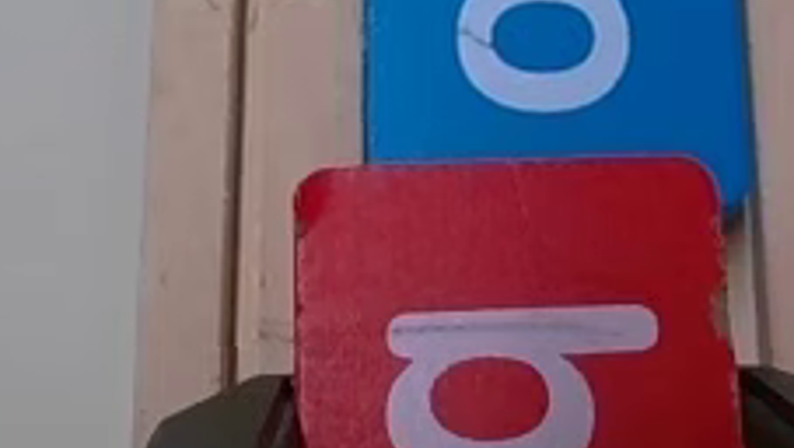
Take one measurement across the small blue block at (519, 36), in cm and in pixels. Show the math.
Real size ≈ 3.1 cm
Edge pixels: (369, 36), (743, 36)
Apparent size = 743 − 369 = 374 px
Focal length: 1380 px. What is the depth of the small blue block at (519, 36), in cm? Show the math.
Distance from the camera = focal length × real size / apparent size = 1380 × 3.1 / 374 = 11.4 cm
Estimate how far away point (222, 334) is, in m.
0.117
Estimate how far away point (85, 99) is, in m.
0.131
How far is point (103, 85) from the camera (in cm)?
13.1
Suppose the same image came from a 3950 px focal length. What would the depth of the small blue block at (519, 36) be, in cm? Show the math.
Distance from the camera = focal length × real size / apparent size = 3950 × 3.1 / 374 = 32.7 cm
